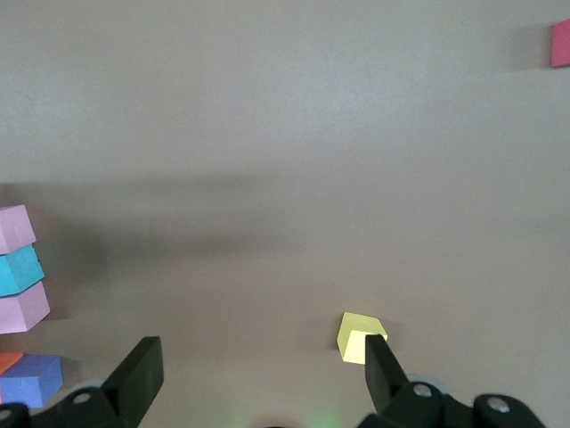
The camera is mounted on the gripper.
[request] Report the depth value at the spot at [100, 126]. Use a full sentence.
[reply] From the viewpoint of this photo, the spot at [100, 126] is 52.2 centimetres away.
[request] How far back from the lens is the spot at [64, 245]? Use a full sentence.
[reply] The camera sees the spot at [64, 245] at a depth of 56.6 centimetres.
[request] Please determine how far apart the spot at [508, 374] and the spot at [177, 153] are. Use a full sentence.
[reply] Measured point to point, the spot at [508, 374] and the spot at [177, 153] are 72.5 centimetres apart.
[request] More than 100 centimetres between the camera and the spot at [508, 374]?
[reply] No.
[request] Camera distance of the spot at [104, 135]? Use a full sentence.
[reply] Seen from the camera, the spot at [104, 135] lies at a depth of 52.6 centimetres.
